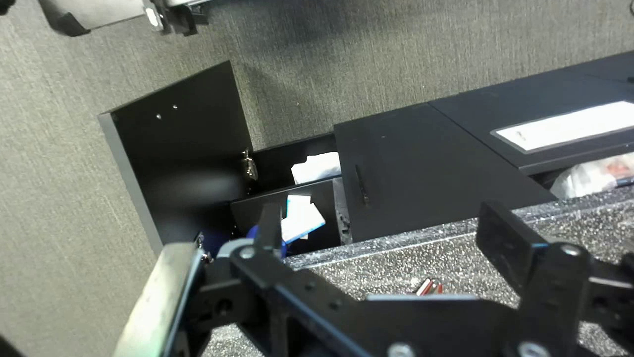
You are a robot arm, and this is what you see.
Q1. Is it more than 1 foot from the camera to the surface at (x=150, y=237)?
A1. Yep

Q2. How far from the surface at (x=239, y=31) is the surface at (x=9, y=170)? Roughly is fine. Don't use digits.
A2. Four feet

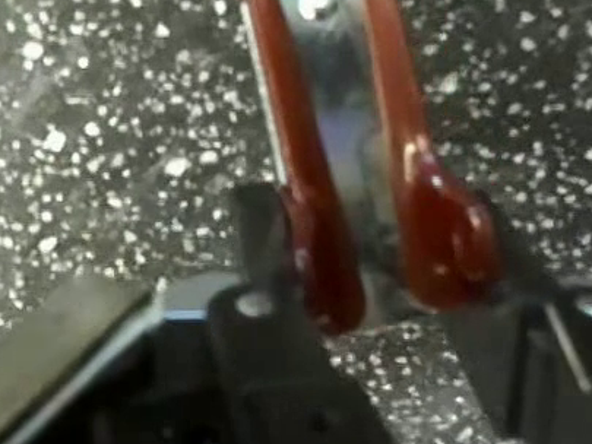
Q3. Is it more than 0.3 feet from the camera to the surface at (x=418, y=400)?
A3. Yep

